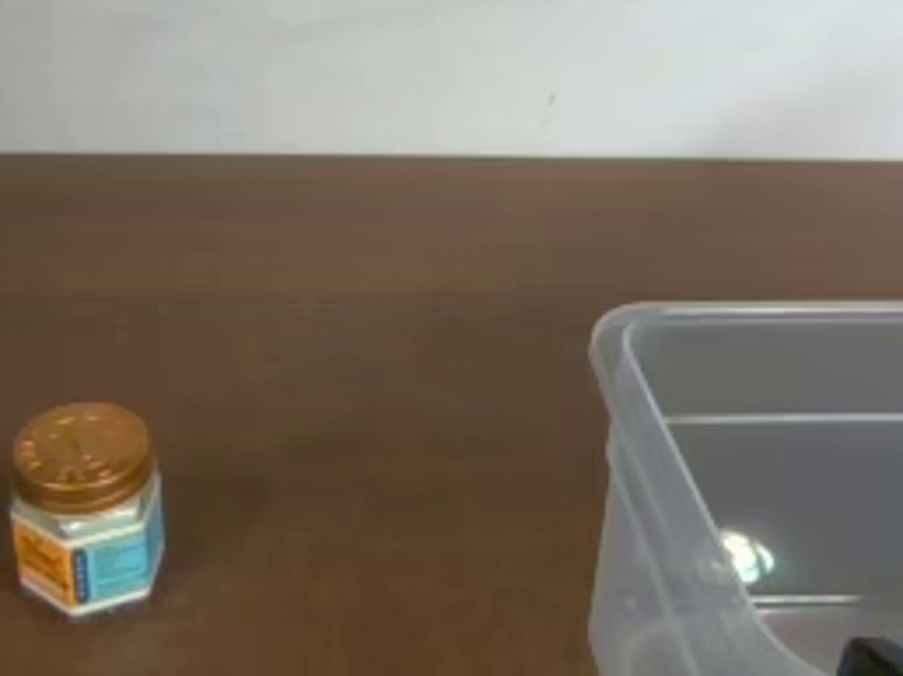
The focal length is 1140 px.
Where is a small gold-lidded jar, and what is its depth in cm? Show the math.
Position in the image: (89, 481)
Edge pixels: (87, 404), (87, 614)
Apparent span = 614 - 404 = 210 px
Actual span ≈ 6.1 cm
Depth = focal length · actual span / apparent span = 1140 · 6.1 / 210 = 33.1 cm
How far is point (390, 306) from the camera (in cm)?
49.7
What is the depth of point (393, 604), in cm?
34.4
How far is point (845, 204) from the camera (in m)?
0.592
